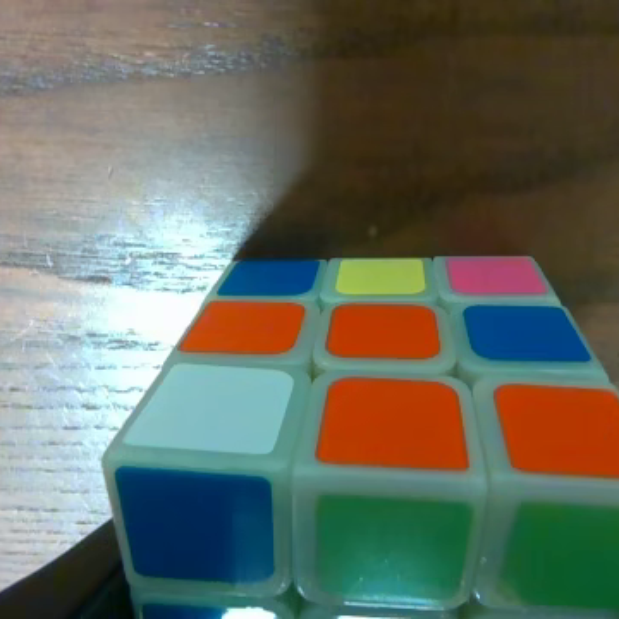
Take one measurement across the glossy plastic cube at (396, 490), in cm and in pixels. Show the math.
Real size ≈ 1.8 cm
Edge pixels: (293, 487), (483, 494)
Size in the image = √((483 − 293)² + (494 − 487)²) = 190 px
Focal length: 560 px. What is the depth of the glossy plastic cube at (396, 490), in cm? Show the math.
Depth = focal length × real size / size in the image = 560 × 1.8 / 190 = 5.3 cm
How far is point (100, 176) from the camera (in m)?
0.096
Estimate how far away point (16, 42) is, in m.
0.086
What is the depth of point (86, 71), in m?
0.088
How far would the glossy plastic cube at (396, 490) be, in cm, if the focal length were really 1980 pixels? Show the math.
Depth = focal length × real size / size in the image = 1980 × 1.8 / 190 = 18.8 cm
